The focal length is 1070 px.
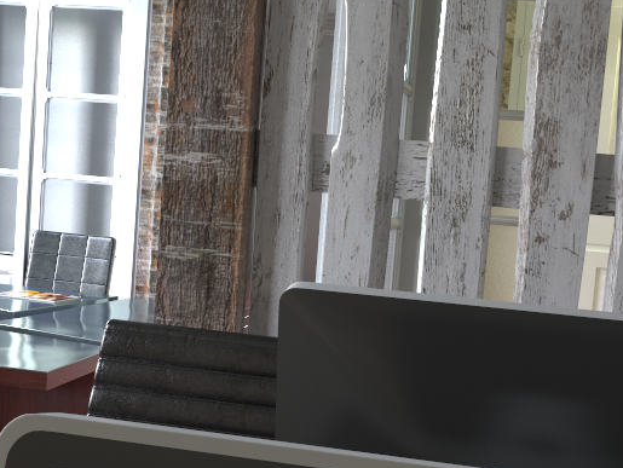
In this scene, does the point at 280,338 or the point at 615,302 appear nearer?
the point at 280,338

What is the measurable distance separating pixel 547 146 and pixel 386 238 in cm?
37

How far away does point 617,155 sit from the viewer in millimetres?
2060

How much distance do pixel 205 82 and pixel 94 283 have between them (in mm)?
3058

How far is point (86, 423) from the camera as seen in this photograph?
17.4 inches

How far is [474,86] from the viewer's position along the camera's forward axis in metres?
2.10

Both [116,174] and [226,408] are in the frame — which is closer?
[226,408]

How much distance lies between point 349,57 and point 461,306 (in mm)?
1252

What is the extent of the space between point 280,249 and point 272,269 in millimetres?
43

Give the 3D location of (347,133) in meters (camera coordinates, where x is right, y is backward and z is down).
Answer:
(0.07, -2.16, -0.20)

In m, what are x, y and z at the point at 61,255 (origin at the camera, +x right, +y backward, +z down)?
(-1.20, -5.14, 0.11)

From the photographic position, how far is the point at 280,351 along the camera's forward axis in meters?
1.03

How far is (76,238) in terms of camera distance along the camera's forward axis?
16.9 ft

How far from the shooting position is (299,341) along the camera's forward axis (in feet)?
3.34

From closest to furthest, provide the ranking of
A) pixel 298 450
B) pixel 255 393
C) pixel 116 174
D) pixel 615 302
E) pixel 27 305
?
pixel 298 450 → pixel 255 393 → pixel 615 302 → pixel 27 305 → pixel 116 174

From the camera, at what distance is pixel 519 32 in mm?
4361

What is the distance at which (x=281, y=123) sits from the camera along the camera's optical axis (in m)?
2.19

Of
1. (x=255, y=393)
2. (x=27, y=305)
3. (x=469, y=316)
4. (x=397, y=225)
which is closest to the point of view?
(x=469, y=316)

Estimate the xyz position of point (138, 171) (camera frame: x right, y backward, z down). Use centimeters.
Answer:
(-91, -564, -33)

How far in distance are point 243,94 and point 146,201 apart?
355 cm

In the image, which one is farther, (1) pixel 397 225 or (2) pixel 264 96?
(1) pixel 397 225

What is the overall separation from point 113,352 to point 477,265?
73 centimetres

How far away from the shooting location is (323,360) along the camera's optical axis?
3.32ft
